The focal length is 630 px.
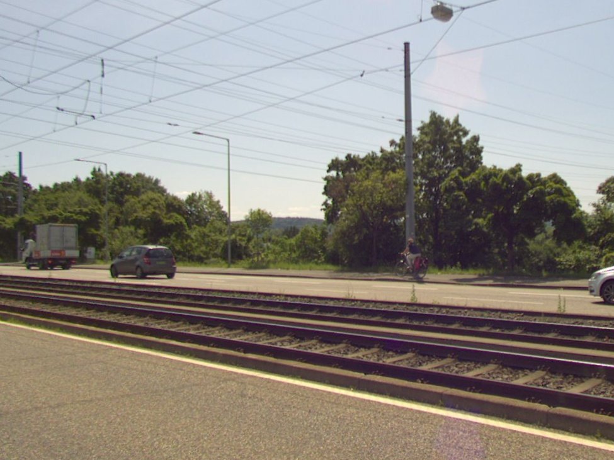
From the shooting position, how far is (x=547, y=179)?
2523 cm

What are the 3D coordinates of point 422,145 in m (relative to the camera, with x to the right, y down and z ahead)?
(6.54, -4.65, 35.07)

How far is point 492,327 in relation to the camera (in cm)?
1107

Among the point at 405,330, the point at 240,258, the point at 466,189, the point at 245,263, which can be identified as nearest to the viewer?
the point at 405,330

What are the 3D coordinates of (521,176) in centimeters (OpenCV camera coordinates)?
(883, -214, 2495)

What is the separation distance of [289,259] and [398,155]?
9450 mm

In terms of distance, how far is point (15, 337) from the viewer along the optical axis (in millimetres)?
10700

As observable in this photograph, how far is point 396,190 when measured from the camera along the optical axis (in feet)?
105

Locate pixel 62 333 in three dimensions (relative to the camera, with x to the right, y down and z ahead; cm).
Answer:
(-403, 168, 1104)

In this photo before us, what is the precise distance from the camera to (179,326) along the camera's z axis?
12.6 meters

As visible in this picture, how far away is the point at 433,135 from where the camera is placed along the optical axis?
35387mm

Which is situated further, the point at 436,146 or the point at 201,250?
the point at 201,250

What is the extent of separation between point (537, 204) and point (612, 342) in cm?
1940

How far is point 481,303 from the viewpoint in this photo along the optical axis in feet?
48.7

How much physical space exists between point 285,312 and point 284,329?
247 cm

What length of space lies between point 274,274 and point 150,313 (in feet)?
69.5

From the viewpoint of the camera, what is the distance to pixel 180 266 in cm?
2989

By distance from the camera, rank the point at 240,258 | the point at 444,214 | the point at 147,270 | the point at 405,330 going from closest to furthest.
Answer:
the point at 405,330, the point at 147,270, the point at 444,214, the point at 240,258

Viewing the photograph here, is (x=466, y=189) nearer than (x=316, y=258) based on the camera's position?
Yes

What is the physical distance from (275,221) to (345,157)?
6192mm

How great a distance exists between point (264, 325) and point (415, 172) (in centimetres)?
2328

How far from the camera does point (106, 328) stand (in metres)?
12.4

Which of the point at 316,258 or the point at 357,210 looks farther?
the point at 316,258
